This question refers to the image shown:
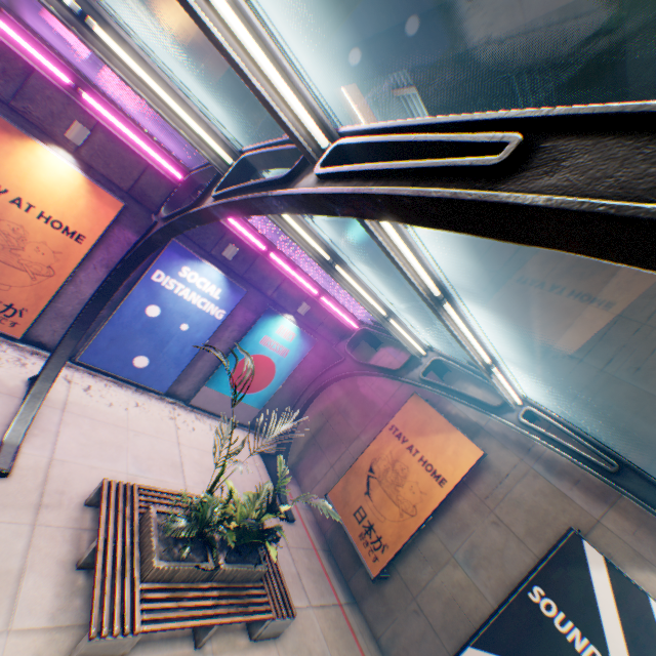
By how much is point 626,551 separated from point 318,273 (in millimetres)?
10349

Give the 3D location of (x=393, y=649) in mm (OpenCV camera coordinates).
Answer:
(1622, 8006, 8172)

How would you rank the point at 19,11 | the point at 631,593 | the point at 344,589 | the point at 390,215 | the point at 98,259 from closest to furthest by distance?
the point at 390,215 → the point at 631,593 → the point at 19,11 → the point at 98,259 → the point at 344,589

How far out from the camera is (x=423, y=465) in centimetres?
901

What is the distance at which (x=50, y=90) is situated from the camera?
676 cm

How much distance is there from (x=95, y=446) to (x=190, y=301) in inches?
172

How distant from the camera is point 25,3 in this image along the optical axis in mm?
6172

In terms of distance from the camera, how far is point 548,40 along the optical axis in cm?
927

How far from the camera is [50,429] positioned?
277 inches

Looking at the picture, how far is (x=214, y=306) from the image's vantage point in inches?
403

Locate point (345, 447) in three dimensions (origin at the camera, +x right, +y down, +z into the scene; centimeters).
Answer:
(65, 433, 1191)

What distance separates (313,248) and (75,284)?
6453 mm

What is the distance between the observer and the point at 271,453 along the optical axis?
38.9ft

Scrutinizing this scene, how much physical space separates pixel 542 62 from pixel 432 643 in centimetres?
1568

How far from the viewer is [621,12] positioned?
755 cm

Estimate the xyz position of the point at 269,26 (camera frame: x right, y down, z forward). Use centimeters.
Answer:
(-237, -1214, 1320)

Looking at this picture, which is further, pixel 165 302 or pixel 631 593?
pixel 165 302

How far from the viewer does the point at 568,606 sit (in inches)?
241

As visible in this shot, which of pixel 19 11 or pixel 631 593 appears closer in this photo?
pixel 631 593

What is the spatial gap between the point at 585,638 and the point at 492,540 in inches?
89.2

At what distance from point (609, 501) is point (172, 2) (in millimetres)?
33378

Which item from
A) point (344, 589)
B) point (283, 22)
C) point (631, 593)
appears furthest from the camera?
point (283, 22)

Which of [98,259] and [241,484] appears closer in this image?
[98,259]
